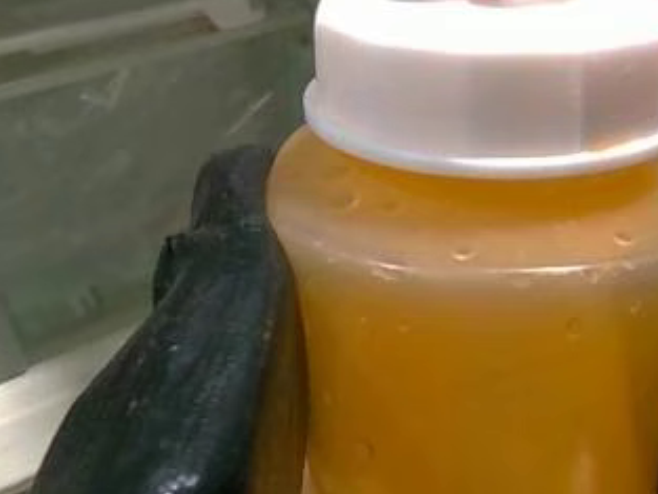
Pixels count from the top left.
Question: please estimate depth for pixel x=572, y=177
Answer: Depth: 6.6 cm.

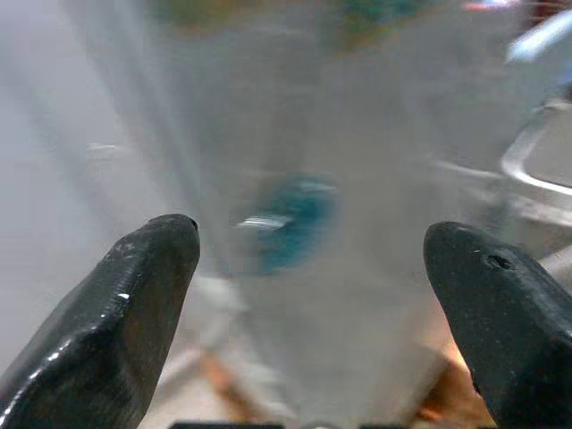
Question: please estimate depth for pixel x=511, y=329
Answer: Depth: 6.7 cm.

